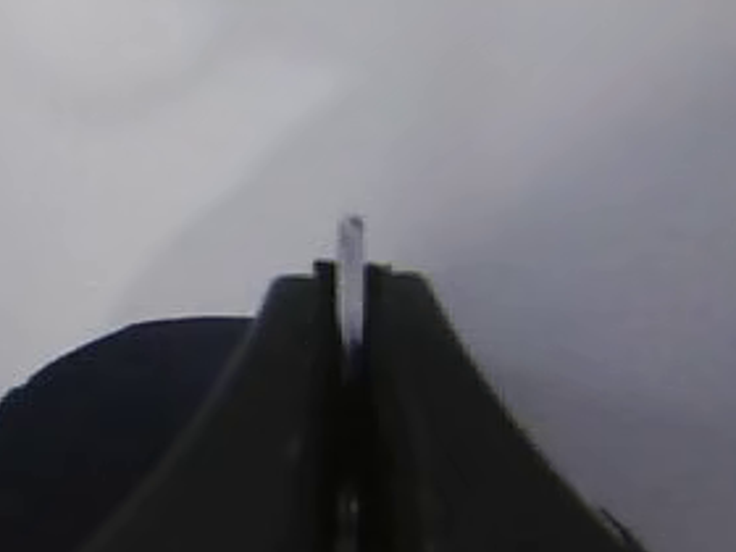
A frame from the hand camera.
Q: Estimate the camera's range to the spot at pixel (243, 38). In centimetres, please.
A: 40.2 centimetres.
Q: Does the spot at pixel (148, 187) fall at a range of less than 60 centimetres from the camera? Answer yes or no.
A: Yes.
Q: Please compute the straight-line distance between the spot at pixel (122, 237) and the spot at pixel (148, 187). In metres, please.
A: 0.017 metres.
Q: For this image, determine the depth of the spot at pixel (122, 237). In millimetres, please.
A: 401 millimetres.
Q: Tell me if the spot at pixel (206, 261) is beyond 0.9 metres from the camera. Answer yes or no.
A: No.
